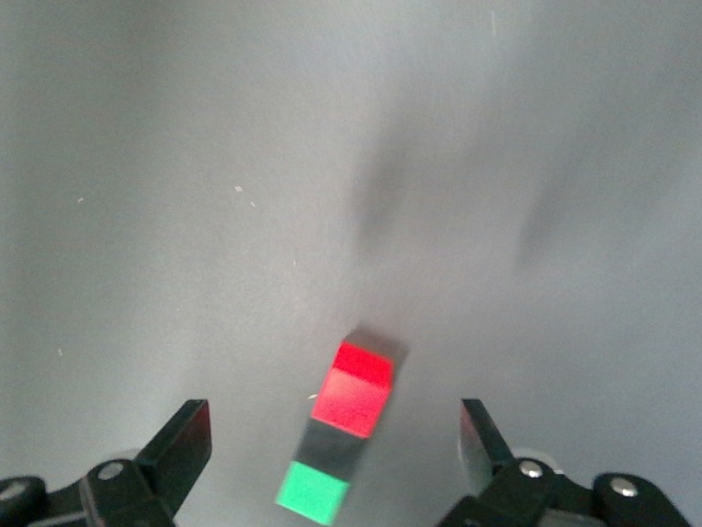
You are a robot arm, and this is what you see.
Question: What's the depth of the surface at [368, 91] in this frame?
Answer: 0.233 m or so.

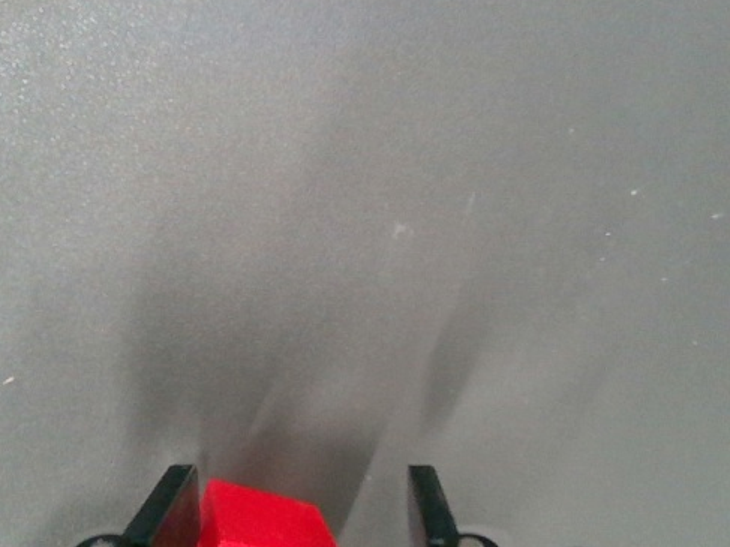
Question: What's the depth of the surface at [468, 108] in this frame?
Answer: 0.184 m or so.

